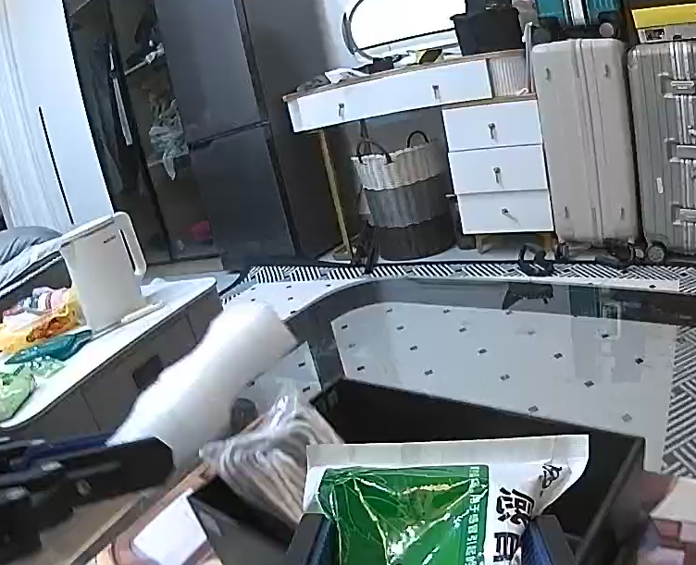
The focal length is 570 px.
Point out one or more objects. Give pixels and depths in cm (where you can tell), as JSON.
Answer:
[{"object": "bin", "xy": [598, 484]}, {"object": "foam", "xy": [209, 373], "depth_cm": 21.8}]

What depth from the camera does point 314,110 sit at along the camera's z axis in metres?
2.188

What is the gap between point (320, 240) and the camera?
252.6 centimetres

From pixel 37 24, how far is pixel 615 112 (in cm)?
317.2

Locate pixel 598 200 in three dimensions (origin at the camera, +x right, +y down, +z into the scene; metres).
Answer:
(0.808, -0.297, 1.741)

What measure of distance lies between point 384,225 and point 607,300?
172.7cm

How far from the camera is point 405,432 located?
29.4 centimetres

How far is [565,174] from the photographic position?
1.768 m

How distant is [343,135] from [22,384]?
1.839 m

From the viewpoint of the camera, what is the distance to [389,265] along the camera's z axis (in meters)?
2.214

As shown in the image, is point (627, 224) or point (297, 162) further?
point (297, 162)

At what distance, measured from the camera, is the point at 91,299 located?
116.0 cm

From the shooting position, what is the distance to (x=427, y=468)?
11.8 centimetres

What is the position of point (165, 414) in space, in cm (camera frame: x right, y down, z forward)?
(-7.2, 4.8, 20.8)

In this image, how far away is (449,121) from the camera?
6.366 ft

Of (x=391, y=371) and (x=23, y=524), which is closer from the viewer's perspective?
(x=23, y=524)

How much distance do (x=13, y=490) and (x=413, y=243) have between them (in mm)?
2072

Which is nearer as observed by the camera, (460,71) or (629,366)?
(629,366)
